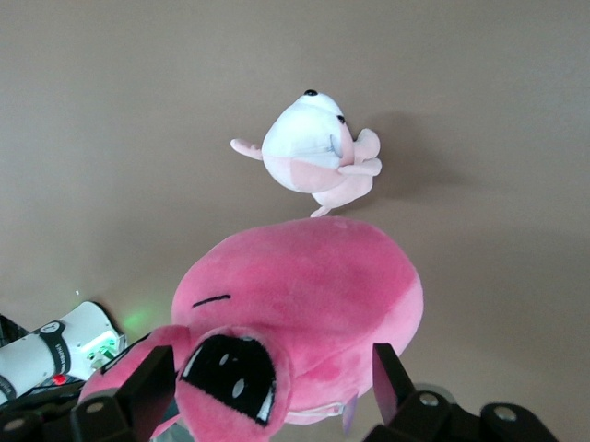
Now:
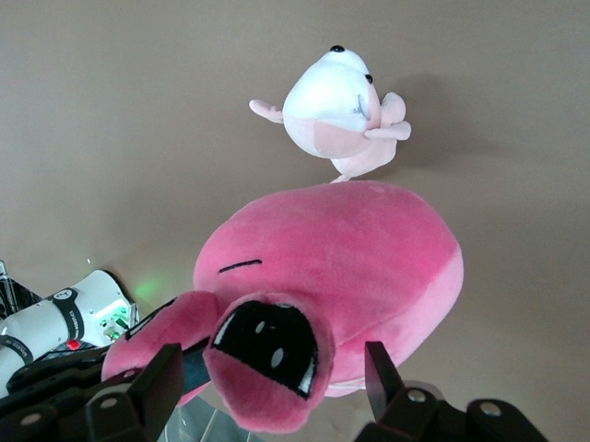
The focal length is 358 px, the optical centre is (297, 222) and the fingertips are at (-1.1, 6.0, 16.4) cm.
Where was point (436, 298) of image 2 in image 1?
[394, 327]
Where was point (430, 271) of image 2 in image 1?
[387, 302]
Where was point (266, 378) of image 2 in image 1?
[227, 407]
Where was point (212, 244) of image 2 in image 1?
[188, 280]
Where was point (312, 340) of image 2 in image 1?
[272, 370]
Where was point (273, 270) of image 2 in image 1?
[240, 304]
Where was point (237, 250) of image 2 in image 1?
[209, 285]
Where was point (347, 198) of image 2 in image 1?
[311, 235]
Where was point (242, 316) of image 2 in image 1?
[208, 349]
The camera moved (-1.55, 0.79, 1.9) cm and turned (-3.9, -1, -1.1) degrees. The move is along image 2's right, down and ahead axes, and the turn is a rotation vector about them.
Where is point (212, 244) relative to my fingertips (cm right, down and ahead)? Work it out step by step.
Same point in image 1: (188, 280)
Lens distortion: small
Corrected for the turn = (188, 280) rotated by (3.9, 1, 1.1) degrees = (195, 253)
Parallax in x = 195 - 212 = -17 px
Pixels from centre = 195 - 297 = -102 px
Depth = (focal length * move right - pixels from centre * move ahead) / parallax = (358 * (-1.55) - (-102) * 1.9) / (-17) = (-554.9 - (-193.8)) / (-17) = -361.1 / (-17) = 21.2 cm
Right of the camera = (x - centre x) * depth / focal length = (212 - 297) * 21.2 / 358 = -5.0 cm
Down from the camera = (y - centre y) * depth / focal length = (244 - 222) * 21.2 / 358 = 1.3 cm
From the fingertips = (right, down, depth) - fingertips = (-5.0, 1.3, 21.2) - (-1.1, 6.0, 16.4) = (-3.9, -4.7, 4.8) cm
Between the fingers? no
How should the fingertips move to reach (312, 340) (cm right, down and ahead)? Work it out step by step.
Same point in image 1: (272, 370)
Lens distortion: small
Corrected for the turn = (272, 370) rotated by (3.9, 1, 1.1) degrees = (276, 342)
Parallax in x = 276 - 312 = -36 px
Pixels from centre = 276 - 297 = -21 px
Depth = (focal length * move right - pixels from centre * move ahead) / parallax = (358 * (-1.55) - (-21) * 1.9) / (-36) = (-554.9 - (-39.9)) / (-36) = -515 / (-36) = 14.3 cm
Right of the camera = (x - centre x) * depth / focal length = (312 - 297) * 14.3 / 358 = 0.6 cm
Down from the camera = (y - centre y) * depth / focal length = (340 - 222) * 14.3 / 358 = 4.7 cm
From the fingertips = (right, down, depth) - fingertips = (0.6, 4.7, 14.3) - (-1.1, 6.0, 16.4) = (1.7, -1.3, -2.1) cm
Between the fingers? maybe
